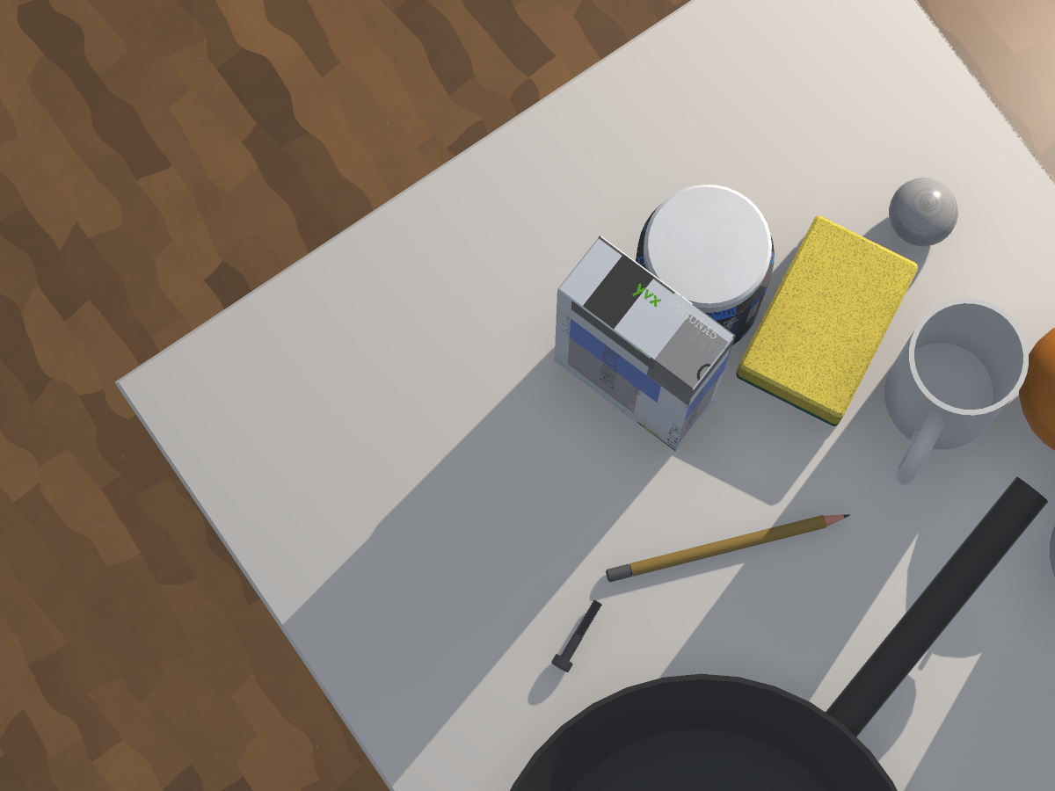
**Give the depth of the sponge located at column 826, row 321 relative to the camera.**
about 1.55 m

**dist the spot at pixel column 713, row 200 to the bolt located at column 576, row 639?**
about 0.26 m

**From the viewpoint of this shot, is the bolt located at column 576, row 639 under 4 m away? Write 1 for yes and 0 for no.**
1

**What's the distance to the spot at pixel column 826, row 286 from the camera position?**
about 1.55 m

